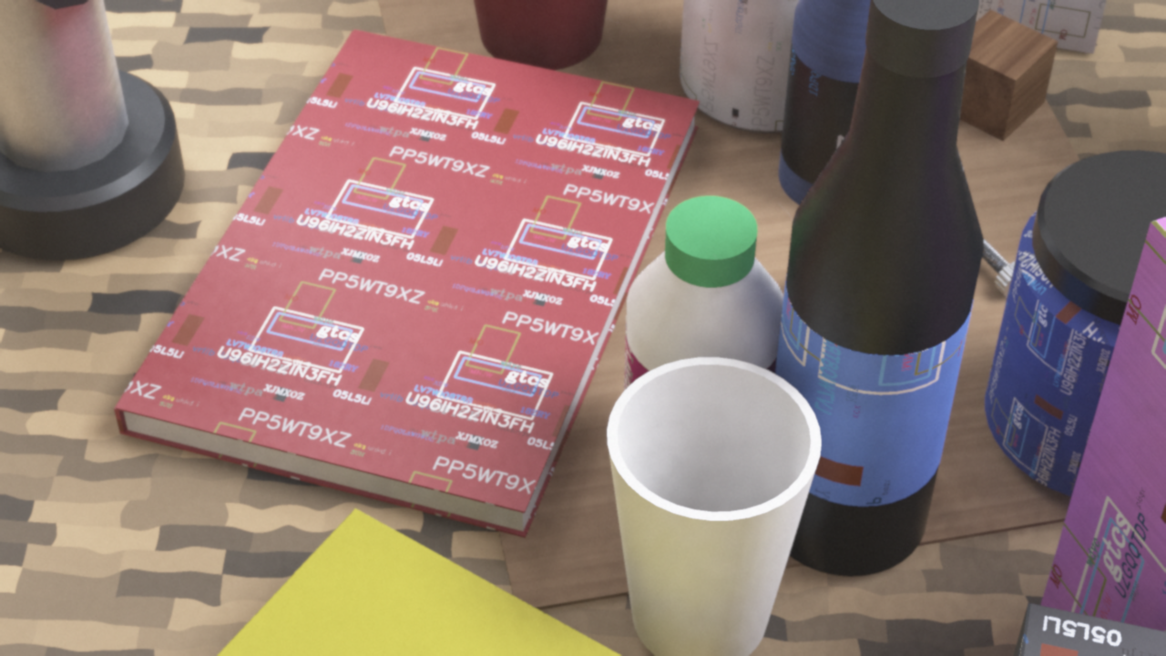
camera to the bottle located at 884,292 distance pls about 61.3 cm
camera to the book located at 419,281 distance pls about 79.2 cm
camera to the cup located at 709,464 distance pls about 68.4 cm
camera to the block located at 1005,75 distance pls about 85.1 cm
camera to point 859,476 distance pls about 67.5 cm
camera to point 856,374 distance pls about 64.0 cm
